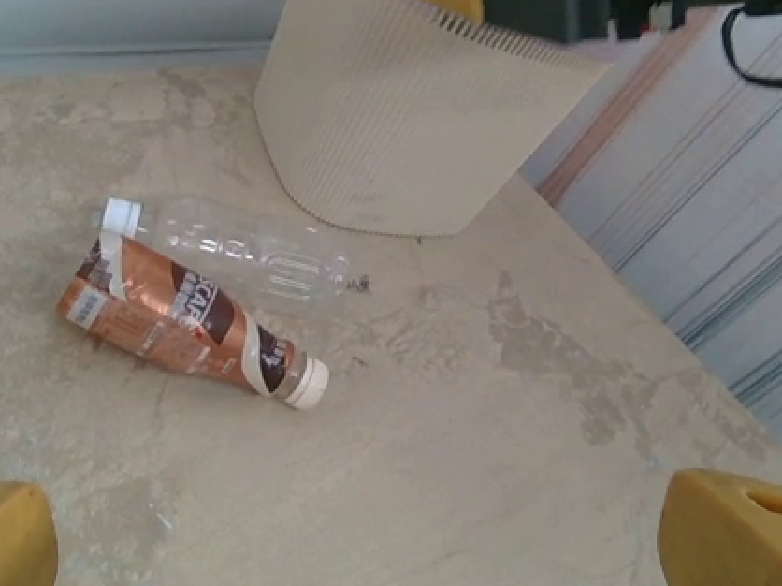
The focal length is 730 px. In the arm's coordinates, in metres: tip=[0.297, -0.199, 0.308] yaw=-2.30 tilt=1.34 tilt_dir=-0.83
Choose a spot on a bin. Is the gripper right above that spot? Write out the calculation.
Bin: at (390, 96)
Where the gripper would land: below the image
Error right in the image ≈ 0.096 m
Error up in the image ≈ 0.412 m
Image right, in the arm's axes = (cos(yaw), sin(yaw)) = (cos(-2.30), sin(-2.30)) = (-0.666, -0.746)
Image up, in the arm's axes = (-sin(yaw), cos(yaw)) = (0.746, -0.666)
Move = error right * image right + error up * image up = 0.096 * (-0.666, -0.746) + 0.412 * (0.746, -0.666) = (0.243, -0.346) m
Target = tip + move = (0.297, -0.199) + (0.243, -0.346) = (0.540, -0.545) m
Distance to move = sqrt(0.243^2 + (-0.346)^2) = 0.423 m
Lined up (within 0.02 m)? 0.423 >= 0.02, so no
